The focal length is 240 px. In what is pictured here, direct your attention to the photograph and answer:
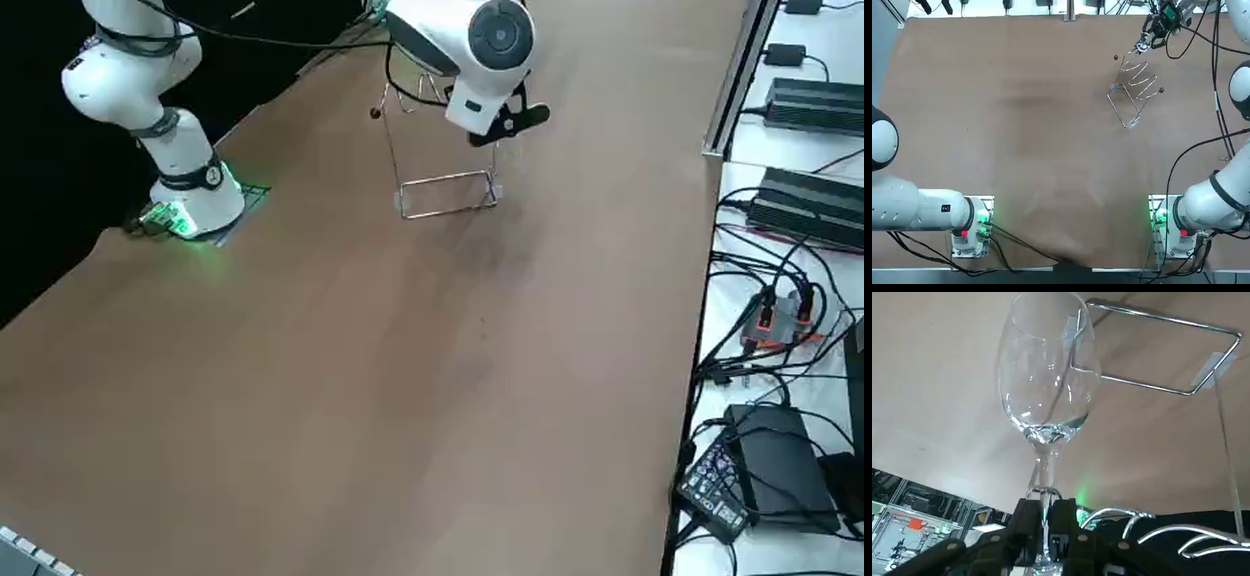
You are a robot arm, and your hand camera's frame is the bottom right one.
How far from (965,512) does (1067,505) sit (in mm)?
5624

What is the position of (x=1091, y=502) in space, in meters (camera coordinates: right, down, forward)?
(0.133, 0.294, 1.027)

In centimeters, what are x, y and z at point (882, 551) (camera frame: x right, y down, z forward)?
(-359.1, 236.1, 476.7)

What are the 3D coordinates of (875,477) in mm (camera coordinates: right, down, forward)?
(-3620, 860, 4628)

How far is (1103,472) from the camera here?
721 millimetres

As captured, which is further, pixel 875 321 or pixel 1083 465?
pixel 1083 465

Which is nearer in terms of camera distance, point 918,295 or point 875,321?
point 918,295

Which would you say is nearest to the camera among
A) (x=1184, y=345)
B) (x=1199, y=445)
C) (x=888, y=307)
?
(x=1184, y=345)

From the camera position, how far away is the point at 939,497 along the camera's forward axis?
5.091 meters

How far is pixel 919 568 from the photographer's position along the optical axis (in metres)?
0.082

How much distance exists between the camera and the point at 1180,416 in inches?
17.05

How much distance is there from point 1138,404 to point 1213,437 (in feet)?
0.573

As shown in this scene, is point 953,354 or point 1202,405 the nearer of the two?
point 1202,405

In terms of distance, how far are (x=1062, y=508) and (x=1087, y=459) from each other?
0.543 meters

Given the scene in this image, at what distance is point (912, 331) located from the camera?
0.397 meters

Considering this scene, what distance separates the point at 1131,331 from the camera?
0.312 m

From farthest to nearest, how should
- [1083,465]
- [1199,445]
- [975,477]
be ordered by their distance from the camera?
[975,477] → [1083,465] → [1199,445]

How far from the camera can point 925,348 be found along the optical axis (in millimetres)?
425

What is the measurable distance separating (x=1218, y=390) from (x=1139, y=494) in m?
0.541

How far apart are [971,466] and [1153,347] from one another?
2.798ft

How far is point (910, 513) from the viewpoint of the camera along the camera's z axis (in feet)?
15.556

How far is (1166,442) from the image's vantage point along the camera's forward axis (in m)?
0.512

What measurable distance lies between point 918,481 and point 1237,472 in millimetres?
1571
